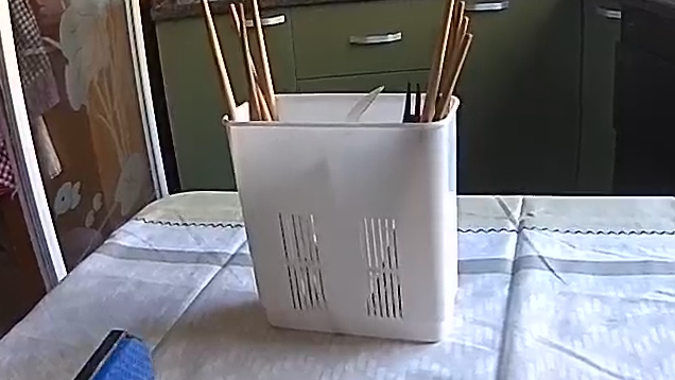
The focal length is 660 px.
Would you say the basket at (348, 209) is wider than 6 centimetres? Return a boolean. True
